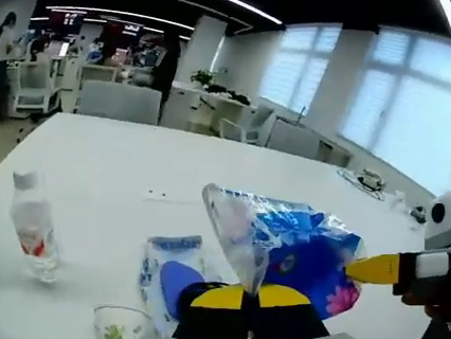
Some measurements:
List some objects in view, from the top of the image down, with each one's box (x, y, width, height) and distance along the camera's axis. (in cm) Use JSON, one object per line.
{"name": "gray office chair", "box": [80, 65, 38, 24], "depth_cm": 173.3}
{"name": "green potted plant", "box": [191, 70, 23, 18], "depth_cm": 342.3}
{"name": "gray office chair", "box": [77, 81, 84, 44], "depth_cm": 92.4}
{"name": "gray office chair", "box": [219, 107, 54, 37], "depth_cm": 281.7}
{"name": "gray office chair", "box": [267, 119, 53, 40], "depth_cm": 176.8}
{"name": "blue white plastic packet", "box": [139, 235, 83, 103], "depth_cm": 38.0}

